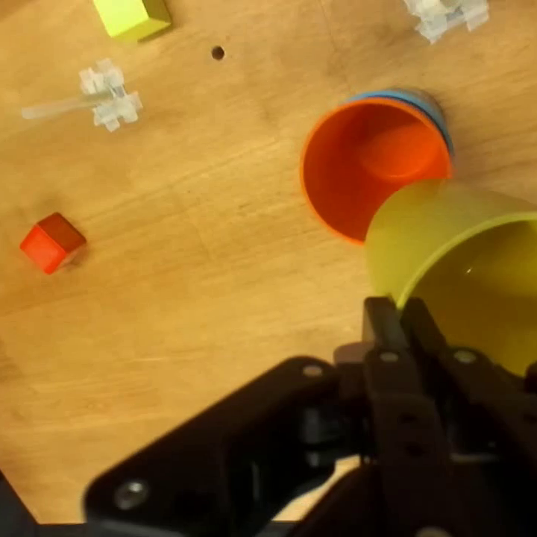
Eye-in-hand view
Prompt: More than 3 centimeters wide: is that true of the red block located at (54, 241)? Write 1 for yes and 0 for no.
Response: 1

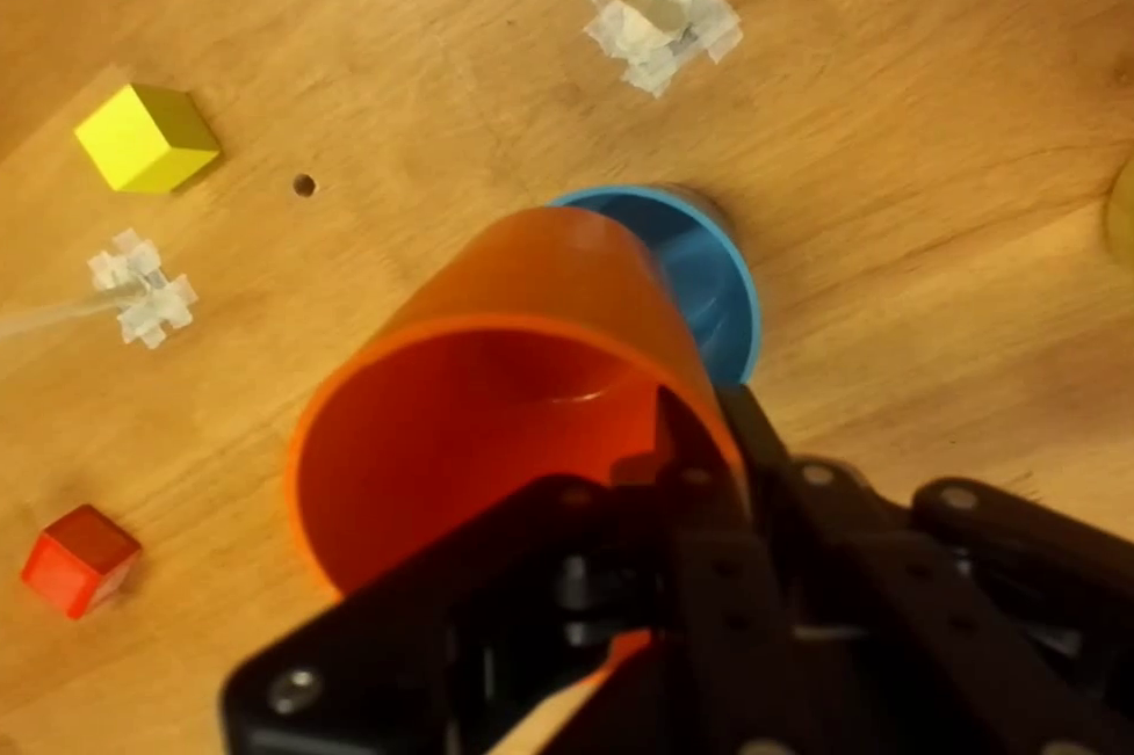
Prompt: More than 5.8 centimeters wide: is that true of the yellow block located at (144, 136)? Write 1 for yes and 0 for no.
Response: 0

